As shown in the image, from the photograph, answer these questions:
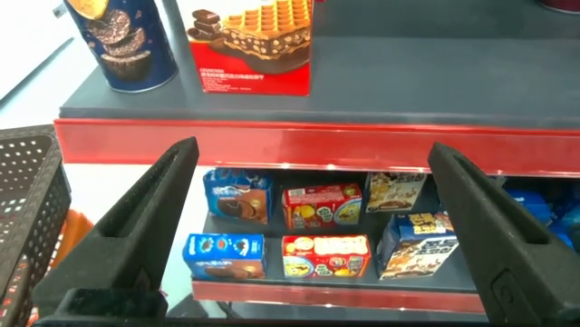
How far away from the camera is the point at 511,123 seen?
0.692ft

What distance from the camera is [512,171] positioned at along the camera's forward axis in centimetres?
21.9

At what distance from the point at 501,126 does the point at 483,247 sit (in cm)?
16.5

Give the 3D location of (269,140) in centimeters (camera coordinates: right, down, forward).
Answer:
(-1.4, -1.9, 21.0)

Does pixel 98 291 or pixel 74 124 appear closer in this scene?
pixel 98 291

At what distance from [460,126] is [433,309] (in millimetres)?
407

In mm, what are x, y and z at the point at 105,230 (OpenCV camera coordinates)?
(-49, 17, 79)

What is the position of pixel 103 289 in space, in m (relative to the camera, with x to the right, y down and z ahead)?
(-0.040, 0.026, 0.063)

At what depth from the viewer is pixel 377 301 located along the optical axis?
483mm

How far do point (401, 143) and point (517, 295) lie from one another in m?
0.149

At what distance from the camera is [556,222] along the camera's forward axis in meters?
0.462

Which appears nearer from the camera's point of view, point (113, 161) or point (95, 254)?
point (95, 254)

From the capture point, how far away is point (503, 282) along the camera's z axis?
0.080 m

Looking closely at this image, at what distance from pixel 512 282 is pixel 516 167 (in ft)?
0.597

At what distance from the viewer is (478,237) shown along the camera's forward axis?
0.091m

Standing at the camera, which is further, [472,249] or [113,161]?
[113,161]

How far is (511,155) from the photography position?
0.702 feet

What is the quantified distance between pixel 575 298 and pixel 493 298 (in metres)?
0.022

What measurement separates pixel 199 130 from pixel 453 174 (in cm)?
16.4

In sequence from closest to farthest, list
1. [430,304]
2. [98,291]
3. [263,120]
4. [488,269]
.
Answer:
[98,291] < [488,269] < [263,120] < [430,304]

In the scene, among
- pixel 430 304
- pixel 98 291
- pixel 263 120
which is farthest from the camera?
pixel 430 304

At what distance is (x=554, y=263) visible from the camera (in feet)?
0.233

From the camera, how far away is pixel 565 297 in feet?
0.209
